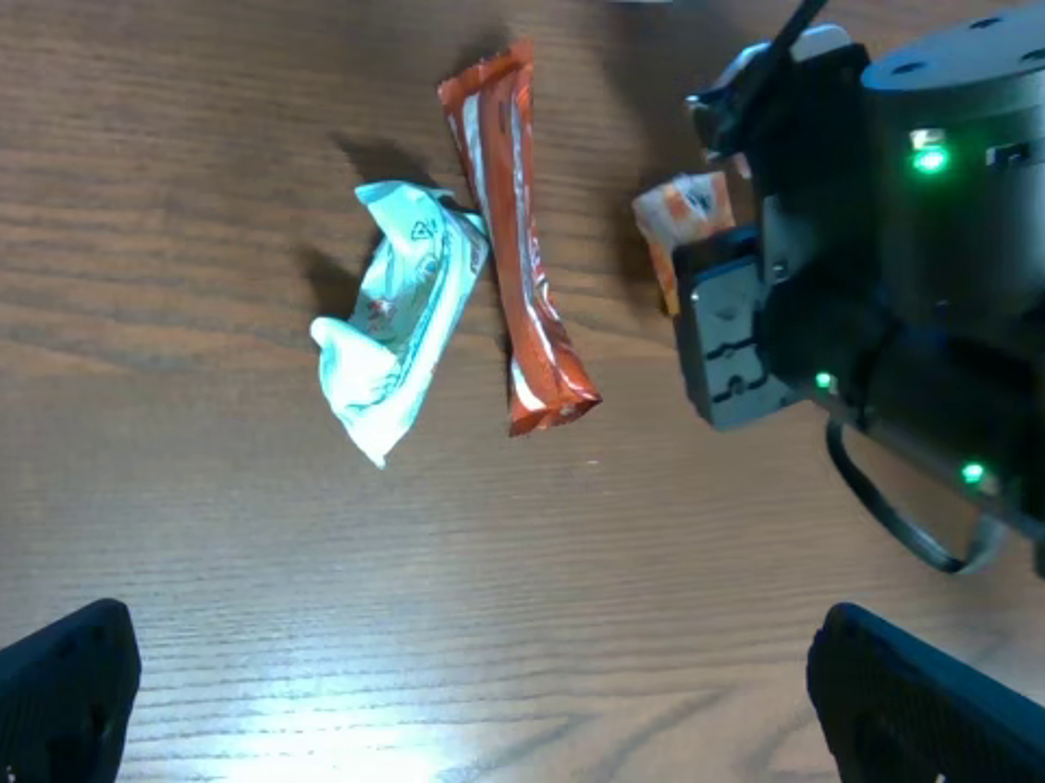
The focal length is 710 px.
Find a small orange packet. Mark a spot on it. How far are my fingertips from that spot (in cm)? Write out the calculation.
Where the fingertips would meet: pixel (462, 643), depth ≈ 9.5 cm
Small orange packet: pixel (486, 96), depth ≈ 31.6 cm
Forward = object depth - fingertip depth = 31.6 - 9.5 = 22.1 cm
Right of the fingertips ≈ 0.9 cm
Down from the fingertips ≈ -16.7 cm
Total distance = sqrt(forward^2 + right^2 + down^2) = sqrt(22.1^2 + 0.9^2 + (-16.7)^2) = 27.7 cm
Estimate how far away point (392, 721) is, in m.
0.33
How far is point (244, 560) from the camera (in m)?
0.31
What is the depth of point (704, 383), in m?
0.27
